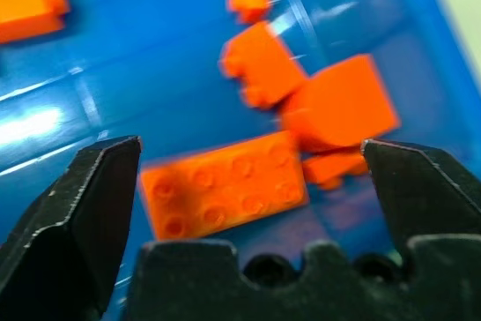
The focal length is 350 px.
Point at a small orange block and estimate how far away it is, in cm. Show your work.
Pixel: (256, 58)
Endpoints: (237, 35), (284, 98)
Span in the image = sqrt((284 - 237)^2 + (98 - 35)^2) = 79 px
True span ≈ 3.1 cm
Distance = focal length * true span / span in the image = 350 * 3.1 / 79 = 13.7 cm
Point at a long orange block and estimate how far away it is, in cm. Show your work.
Pixel: (341, 108)
Endpoints: (289, 130), (383, 88)
Span in the image = sqrt((383 - 289)^2 + (130 - 88)^2) = 103 px
True span ≈ 3.7 cm
Distance = focal length * true span / span in the image = 350 * 3.7 / 103 = 12.6 cm
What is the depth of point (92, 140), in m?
0.134
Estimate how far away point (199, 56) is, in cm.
14.4
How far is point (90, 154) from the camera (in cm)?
7.5
